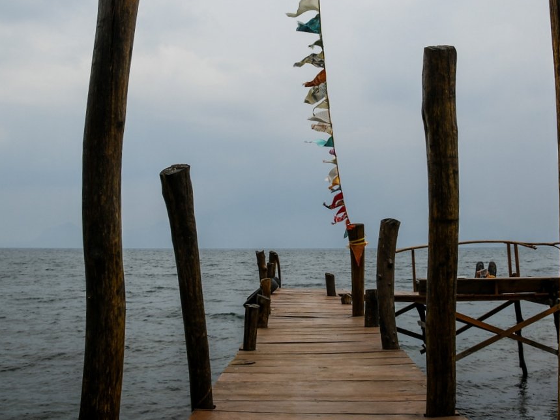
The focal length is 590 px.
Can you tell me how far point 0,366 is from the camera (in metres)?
15.2

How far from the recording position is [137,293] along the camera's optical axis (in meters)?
37.5

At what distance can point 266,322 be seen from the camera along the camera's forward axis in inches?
347

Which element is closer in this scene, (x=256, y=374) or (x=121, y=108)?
(x=121, y=108)

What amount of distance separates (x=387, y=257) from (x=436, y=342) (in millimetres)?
3304

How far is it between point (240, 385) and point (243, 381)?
0.42 feet

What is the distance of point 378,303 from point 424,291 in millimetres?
1505

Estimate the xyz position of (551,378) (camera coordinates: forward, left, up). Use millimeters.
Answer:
(12990, -6027, -3728)

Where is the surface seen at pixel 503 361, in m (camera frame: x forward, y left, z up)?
(15.30, -5.83, -3.94)

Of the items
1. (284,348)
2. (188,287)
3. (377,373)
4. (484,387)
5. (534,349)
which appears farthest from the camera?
(534,349)

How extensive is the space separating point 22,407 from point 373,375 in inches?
329

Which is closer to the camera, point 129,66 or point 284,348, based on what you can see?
point 129,66

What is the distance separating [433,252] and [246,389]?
2.20 metres

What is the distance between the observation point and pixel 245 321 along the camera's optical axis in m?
6.83

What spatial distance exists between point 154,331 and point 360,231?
42.5ft

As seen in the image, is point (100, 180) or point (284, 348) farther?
point (284, 348)

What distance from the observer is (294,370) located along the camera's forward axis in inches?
240

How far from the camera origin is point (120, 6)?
3.55m

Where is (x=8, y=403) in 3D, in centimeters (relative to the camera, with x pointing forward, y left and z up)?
(1180, 520, -370)

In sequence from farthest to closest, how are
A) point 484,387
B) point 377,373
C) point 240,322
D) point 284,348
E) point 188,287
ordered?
point 240,322 → point 484,387 → point 284,348 → point 377,373 → point 188,287

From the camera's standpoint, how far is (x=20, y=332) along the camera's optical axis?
20840 mm

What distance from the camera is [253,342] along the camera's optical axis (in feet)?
23.2

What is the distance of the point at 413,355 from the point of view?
1633cm
